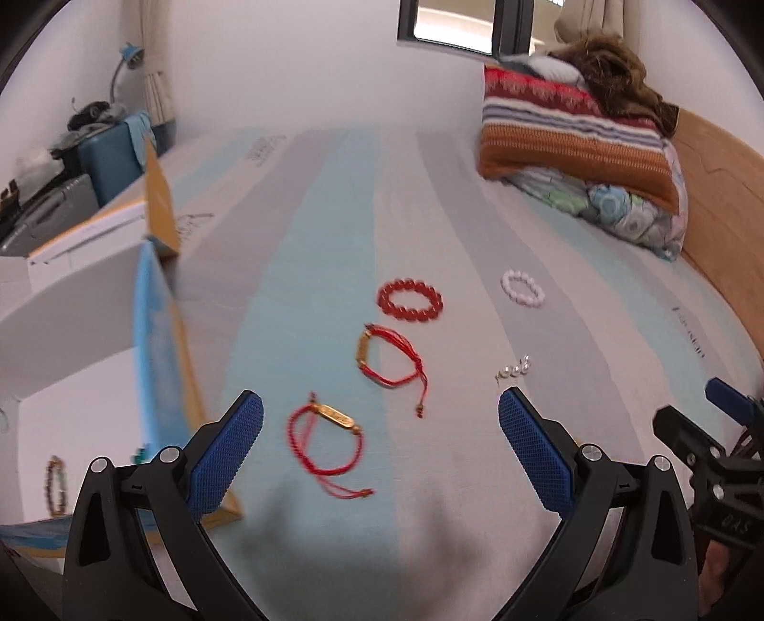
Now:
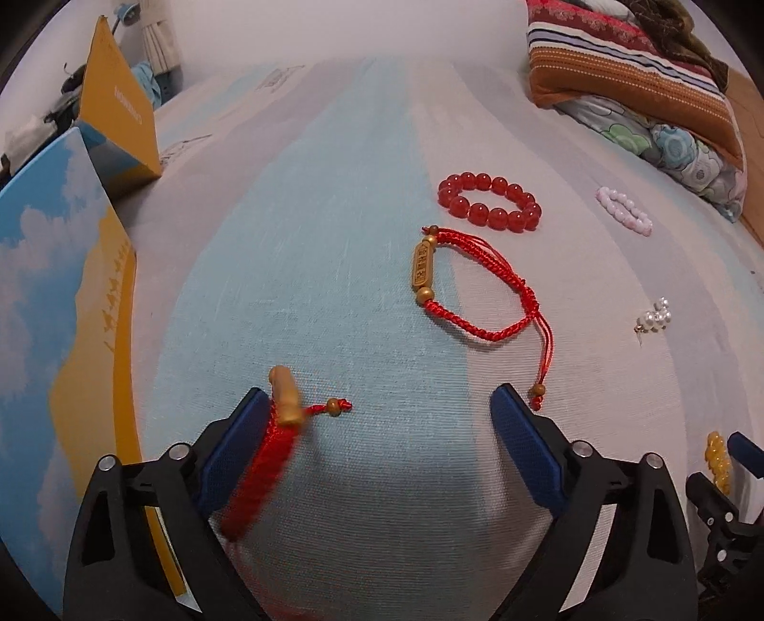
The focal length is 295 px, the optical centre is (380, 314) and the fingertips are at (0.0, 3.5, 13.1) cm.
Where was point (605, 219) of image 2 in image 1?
[498, 300]
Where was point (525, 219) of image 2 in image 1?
[430, 313]
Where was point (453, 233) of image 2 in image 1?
[381, 328]
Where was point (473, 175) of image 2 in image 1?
[402, 281]
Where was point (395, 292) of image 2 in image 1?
[347, 361]
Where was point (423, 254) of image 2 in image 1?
[362, 342]
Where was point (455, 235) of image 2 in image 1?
[382, 329]
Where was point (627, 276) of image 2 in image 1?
[501, 342]
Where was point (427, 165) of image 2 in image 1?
[376, 266]
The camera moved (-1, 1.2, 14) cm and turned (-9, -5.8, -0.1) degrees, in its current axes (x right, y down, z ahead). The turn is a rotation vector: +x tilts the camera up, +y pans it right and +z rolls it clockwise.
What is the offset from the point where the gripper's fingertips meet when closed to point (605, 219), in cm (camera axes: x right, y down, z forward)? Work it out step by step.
Same point in image 1: (498, 300)
Lens distortion: too large to triangulate
Depth: about 19.6 cm
Right of the camera: about 20.2 cm
Down from the camera: about -8.5 cm
From the fingertips = (right, down, depth) - fingertips = (20.2, -8.5, 19.6) - (0.0, 3.5, 13.1) = (20.2, -12.0, 6.5) cm
Would the fingertips close on that exact spot? no
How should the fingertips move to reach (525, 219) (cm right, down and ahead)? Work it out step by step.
Same point in image 1: (430, 313)
Lens distortion: too large to triangulate
Depth: about 17.2 cm
Right of the camera: about 9.7 cm
Down from the camera: about -6.3 cm
From the fingertips = (right, down, depth) - fingertips = (9.7, -6.3, 17.2) - (0.0, 3.5, 13.1) = (9.7, -9.8, 4.1) cm
Would the fingertips close on that exact spot? no
